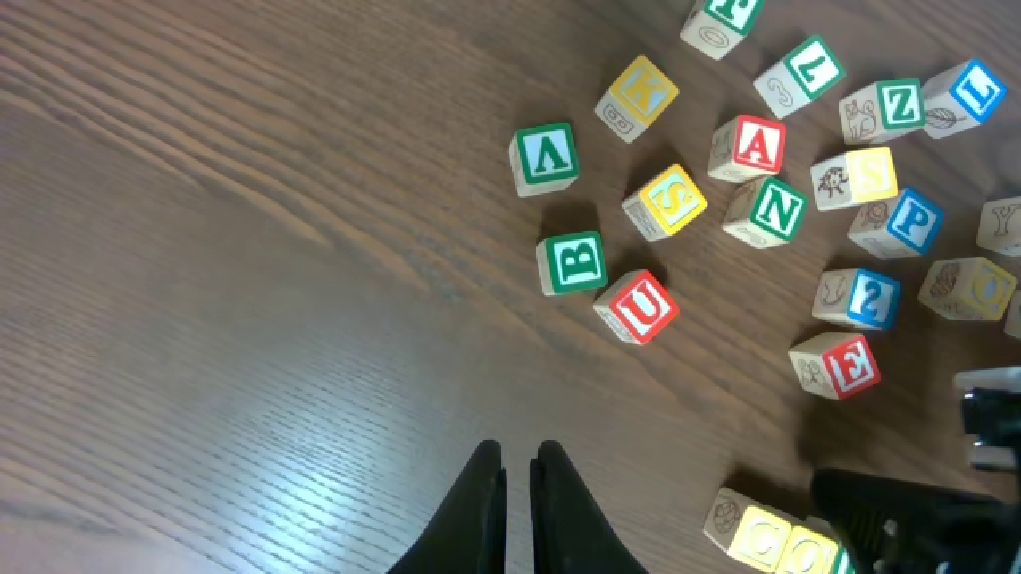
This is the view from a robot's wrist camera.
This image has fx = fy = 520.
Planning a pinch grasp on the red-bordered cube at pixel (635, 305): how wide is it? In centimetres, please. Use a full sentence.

The true width of the red-bordered cube at pixel (635, 305) is 3.5 centimetres.

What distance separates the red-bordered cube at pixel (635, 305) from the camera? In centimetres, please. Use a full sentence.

From the lens, the red-bordered cube at pixel (635, 305) is about 27.9 centimetres away.

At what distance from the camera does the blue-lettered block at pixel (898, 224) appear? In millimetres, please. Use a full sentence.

Looking through the camera, the blue-lettered block at pixel (898, 224) is about 301 millimetres away.

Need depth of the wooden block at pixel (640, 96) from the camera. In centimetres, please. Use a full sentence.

The depth of the wooden block at pixel (640, 96) is 28.4 centimetres.

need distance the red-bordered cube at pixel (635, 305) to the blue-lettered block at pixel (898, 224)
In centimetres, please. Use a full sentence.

The 3D distance between the red-bordered cube at pixel (635, 305) and the blue-lettered block at pixel (898, 224) comes to 16.9 centimetres.

